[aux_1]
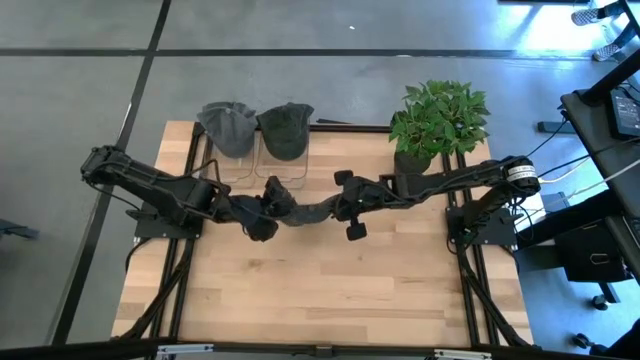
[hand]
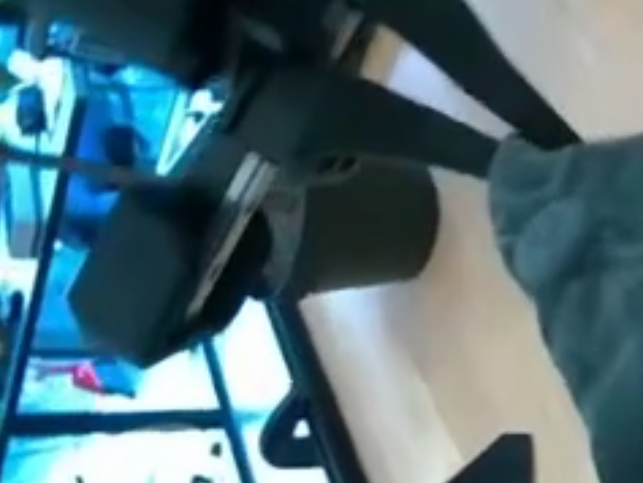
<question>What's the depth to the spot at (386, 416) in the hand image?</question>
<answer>I'd say 0.576 m.</answer>
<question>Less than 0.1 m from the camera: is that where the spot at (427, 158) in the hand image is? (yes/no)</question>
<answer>No</answer>
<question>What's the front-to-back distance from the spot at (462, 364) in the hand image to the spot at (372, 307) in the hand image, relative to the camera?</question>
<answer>0.102 m farther.</answer>
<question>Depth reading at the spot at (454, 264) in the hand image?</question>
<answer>The spot at (454, 264) in the hand image sits about 0.522 m away.</answer>
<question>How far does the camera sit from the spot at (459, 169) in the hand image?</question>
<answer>It's about 0.236 m away.</answer>
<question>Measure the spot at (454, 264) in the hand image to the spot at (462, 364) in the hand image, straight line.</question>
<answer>Close to 0.061 m.</answer>
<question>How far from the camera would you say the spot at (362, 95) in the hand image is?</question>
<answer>Maybe 0.226 m.</answer>
